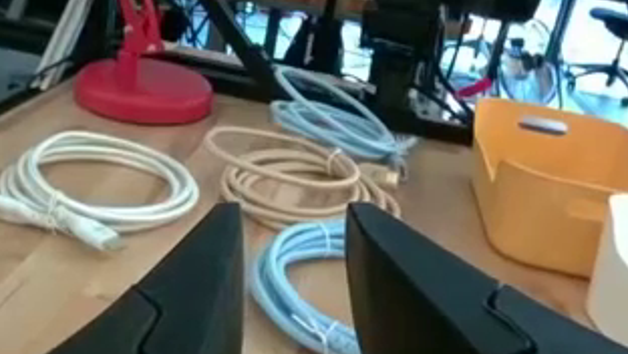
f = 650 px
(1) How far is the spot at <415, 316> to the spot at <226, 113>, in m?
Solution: Around 0.656 metres, point to point.
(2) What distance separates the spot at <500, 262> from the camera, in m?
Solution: I'd say 0.528 metres.
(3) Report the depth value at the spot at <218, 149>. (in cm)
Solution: Depth: 59.9 centimetres.
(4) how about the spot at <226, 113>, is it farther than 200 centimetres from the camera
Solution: No
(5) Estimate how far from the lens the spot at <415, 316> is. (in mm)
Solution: Looks like 84 millimetres.
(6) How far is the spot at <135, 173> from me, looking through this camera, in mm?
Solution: About 538 millimetres.
